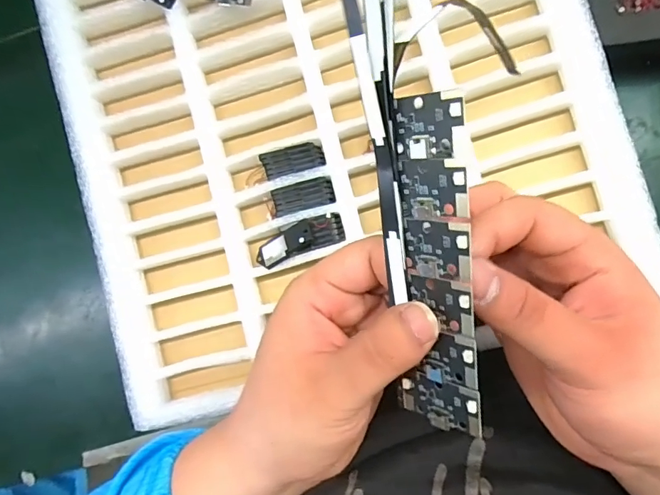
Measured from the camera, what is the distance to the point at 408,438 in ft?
0.813

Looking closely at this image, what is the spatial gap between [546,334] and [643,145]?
273 millimetres

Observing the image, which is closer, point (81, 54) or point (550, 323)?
point (550, 323)

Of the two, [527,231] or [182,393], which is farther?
[182,393]

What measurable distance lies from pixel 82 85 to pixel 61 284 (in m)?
0.200

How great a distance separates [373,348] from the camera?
0.570 ft

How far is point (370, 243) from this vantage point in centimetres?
19.8

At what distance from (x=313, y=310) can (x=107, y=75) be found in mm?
264

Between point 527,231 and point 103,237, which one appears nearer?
point 527,231

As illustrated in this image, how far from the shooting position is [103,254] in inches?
12.21

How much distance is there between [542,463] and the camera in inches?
9.94

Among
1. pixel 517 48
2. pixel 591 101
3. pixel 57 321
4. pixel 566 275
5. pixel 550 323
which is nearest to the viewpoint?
pixel 550 323

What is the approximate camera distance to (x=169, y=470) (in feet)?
0.779

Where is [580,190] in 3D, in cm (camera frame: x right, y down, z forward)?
(16.0, -3.6, 29.3)

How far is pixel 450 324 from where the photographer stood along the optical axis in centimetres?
17.4

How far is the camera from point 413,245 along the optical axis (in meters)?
0.177

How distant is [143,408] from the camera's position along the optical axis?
301 mm

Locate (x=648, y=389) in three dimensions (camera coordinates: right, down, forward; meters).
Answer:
(0.119, 0.053, 0.171)

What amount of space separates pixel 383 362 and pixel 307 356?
0.131ft

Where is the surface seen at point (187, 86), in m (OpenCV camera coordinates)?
(-0.096, -0.108, 0.309)

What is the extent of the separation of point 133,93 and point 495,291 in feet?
0.992

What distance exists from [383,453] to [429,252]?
12.8 centimetres

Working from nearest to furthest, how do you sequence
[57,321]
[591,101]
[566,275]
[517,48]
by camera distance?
[566,275] < [591,101] < [517,48] < [57,321]
